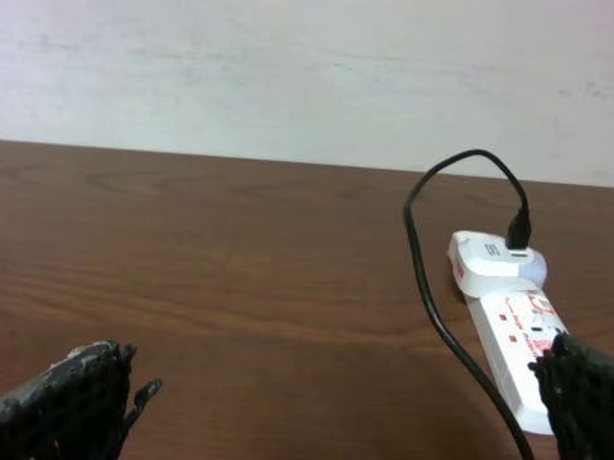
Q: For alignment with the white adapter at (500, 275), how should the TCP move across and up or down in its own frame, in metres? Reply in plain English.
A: Aligning the claw with the white adapter at (500, 275) in the tool frame takes 0.136m right and 0.100m down.
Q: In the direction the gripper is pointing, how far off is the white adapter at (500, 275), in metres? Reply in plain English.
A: Along where the gripper points, the separation between its tips and the white adapter at (500, 275) is 0.213m.
